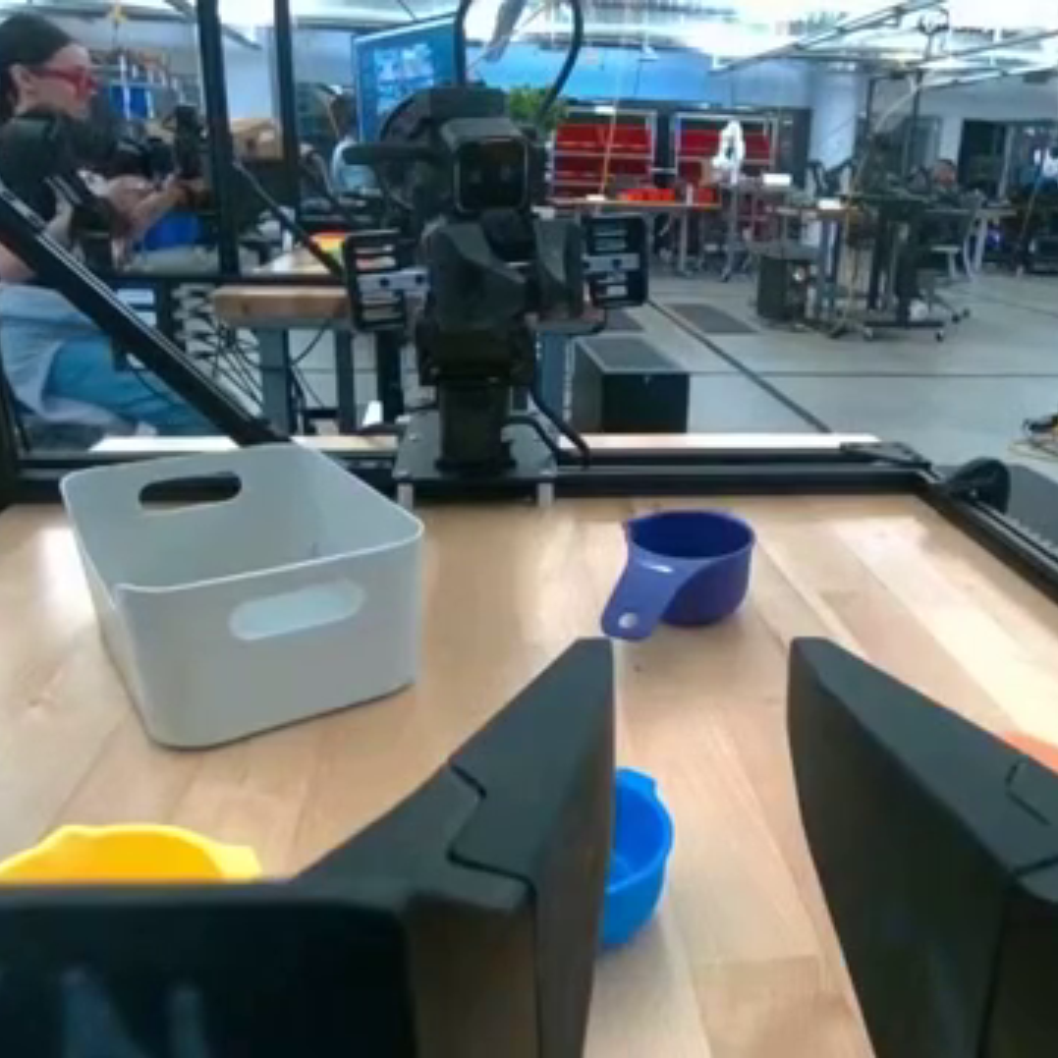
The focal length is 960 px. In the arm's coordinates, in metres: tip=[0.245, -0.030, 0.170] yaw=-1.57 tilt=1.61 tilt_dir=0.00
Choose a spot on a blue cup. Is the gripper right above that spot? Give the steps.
Blue cup: pixel (682, 584)
Going straight down, the gripper lands: below the picture
Error right in the picture ≈ 0.027 m
Error up in the picture ≈ 0.376 m
Picture right, in the arm's axes = (cos(yaw), sin(yaw)) = (cos(-1.57), sin(-1.57)) = (0.001, -1.000)
Picture up, in the arm's axes = (-sin(yaw), cos(yaw)) = (1.000, 0.001)
Move = error right × picture right + error up × picture up = 0.027 × (0.001, -1.000) + 0.376 × (1.000, 0.001) = (0.376, -0.027) m
New position = tip + move = (0.245, -0.030) + (0.376, -0.027) = (0.621, -0.057) m
Distance to move = √(0.376² + (-0.027)²) = 0.377 m
Lined up (within 0.02 m)? 0.377 ≥ 0.02, so no
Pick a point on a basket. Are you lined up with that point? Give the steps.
Basket: pixel (257, 584)
Going straight down, the gripper lands: below the picture
Error right in the picture ≈ -0.162 m
Error up in the picture ≈ 0.282 m
Picture right, in the arm's axes = (cos(yaw), sin(yaw)) = (cos(-1.57), sin(-1.57)) = (0.001, -1.000)
Picture up, in the arm's axes = (-sin(yaw), cos(yaw)) = (1.000, 0.001)
Move = error right × picture right + error up × picture up = -0.162 × (0.001, -1.000) + 0.282 × (1.000, 0.001) = (0.282, 0.162) m
New position = tip + move = (0.245, -0.030) + (0.282, 0.162) = (0.527, 0.132) m
Distance to move = √(0.282² + 0.162²) = 0.325 m
Lined up (within 0.02 m)? 0.325 ≥ 0.02, so no
